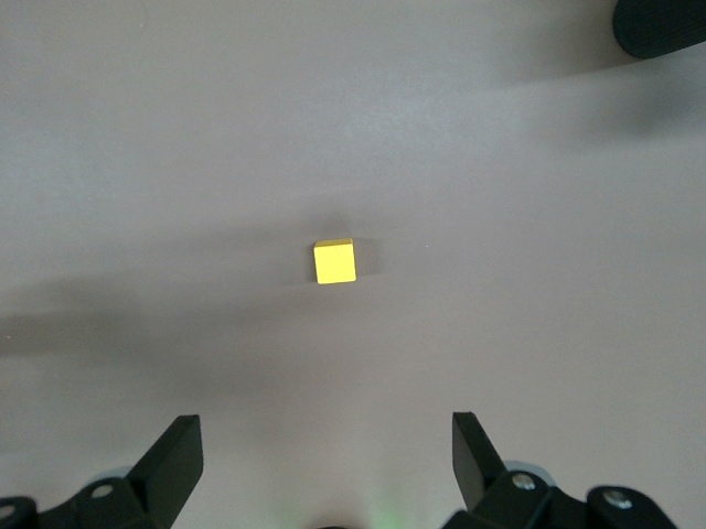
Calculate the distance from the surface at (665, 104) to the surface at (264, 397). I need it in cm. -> Roughly 68.7 cm in a straight line.
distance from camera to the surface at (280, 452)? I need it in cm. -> Approximately 66.4 cm.
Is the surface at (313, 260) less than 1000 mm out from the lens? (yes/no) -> Yes.
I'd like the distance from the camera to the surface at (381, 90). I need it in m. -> 0.545 m.
